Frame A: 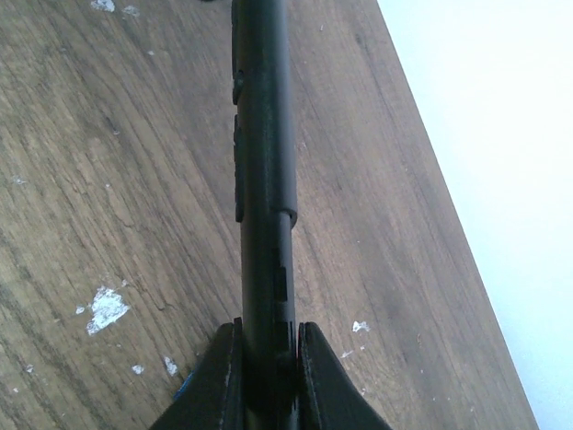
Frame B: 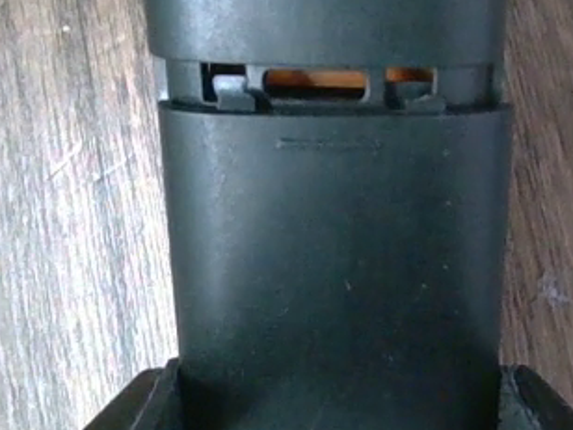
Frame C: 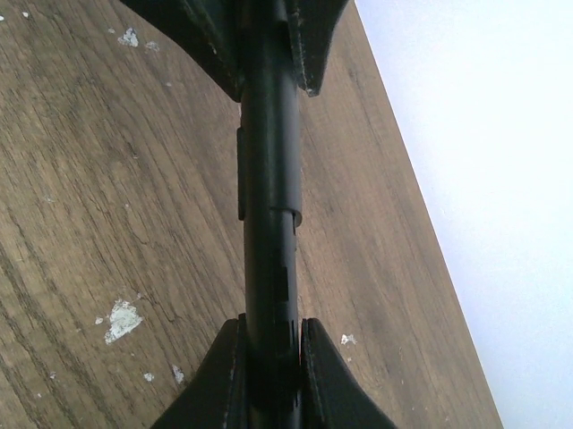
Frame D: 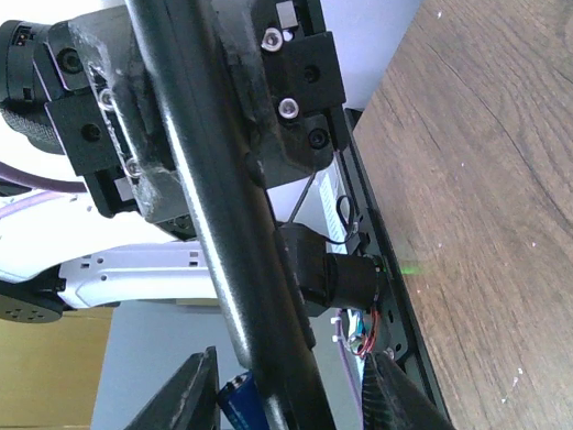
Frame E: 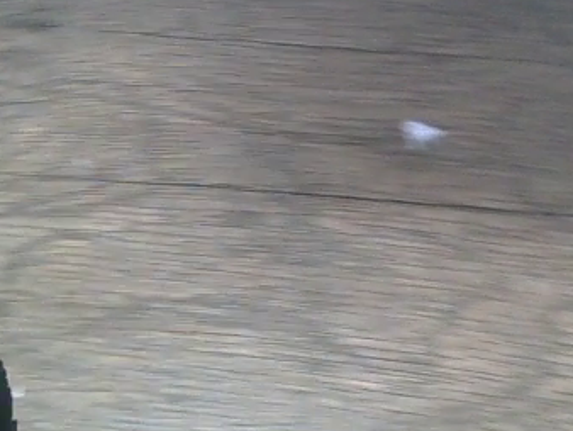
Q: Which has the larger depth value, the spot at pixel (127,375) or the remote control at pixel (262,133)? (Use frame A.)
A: the spot at pixel (127,375)
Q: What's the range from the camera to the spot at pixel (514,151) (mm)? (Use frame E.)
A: about 163 mm
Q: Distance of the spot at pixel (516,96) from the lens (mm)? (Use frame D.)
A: about 350 mm
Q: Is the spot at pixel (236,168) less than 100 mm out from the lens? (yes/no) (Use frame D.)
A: yes
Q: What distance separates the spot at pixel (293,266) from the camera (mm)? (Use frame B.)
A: about 82 mm
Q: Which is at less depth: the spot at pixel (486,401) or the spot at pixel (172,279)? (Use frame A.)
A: the spot at pixel (172,279)
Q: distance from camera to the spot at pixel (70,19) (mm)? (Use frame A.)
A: about 178 mm
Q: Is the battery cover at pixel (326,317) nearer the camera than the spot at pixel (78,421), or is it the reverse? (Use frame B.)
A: the battery cover at pixel (326,317)
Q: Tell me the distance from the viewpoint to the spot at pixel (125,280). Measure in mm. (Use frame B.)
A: about 125 mm
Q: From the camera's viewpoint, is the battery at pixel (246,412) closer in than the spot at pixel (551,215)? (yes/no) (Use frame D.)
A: yes
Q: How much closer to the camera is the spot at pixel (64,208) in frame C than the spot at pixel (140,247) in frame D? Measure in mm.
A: 259 mm
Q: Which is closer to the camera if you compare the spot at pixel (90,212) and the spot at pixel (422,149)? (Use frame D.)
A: the spot at pixel (90,212)
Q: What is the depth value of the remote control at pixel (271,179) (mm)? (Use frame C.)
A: about 74 mm
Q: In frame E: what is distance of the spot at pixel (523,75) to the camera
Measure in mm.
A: about 163 mm
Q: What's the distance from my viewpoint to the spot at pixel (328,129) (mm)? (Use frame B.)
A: about 77 mm
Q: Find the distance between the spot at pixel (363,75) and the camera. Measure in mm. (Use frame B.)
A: about 77 mm
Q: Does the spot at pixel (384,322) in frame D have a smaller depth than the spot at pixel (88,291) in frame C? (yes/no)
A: no
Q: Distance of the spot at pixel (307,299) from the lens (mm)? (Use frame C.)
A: about 276 mm
